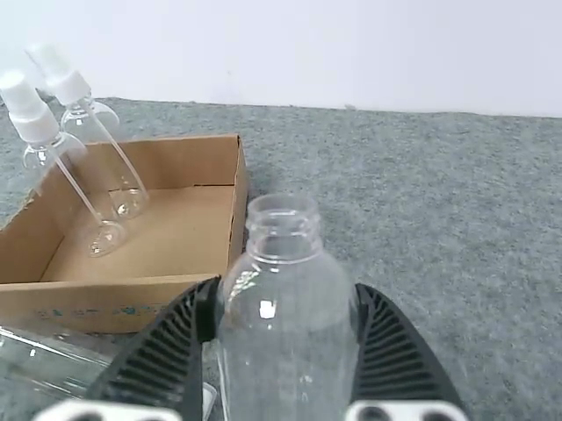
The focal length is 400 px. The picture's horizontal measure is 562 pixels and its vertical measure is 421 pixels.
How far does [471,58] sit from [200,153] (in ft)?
0.77

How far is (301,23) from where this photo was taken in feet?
1.13

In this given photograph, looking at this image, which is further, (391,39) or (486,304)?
(391,39)

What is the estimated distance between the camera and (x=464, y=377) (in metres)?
0.21

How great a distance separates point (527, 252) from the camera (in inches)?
9.99

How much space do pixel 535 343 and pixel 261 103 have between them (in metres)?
0.31

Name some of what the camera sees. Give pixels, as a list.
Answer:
- upright clear bottle (286,254)

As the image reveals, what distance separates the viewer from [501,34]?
31.1 cm

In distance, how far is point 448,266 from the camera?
25.4 cm

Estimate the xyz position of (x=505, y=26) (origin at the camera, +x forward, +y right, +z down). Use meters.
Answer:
(0.306, 0.175, -0.141)

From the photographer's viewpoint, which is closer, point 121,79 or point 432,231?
point 432,231

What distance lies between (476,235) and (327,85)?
19.5 centimetres

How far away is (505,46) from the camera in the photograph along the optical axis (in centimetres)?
31.6

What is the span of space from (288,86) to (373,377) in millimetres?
341

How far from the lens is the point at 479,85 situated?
342 millimetres

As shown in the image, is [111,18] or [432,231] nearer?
[432,231]

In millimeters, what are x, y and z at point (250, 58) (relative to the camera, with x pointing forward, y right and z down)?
(380, -25, -145)

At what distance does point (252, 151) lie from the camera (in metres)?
0.36
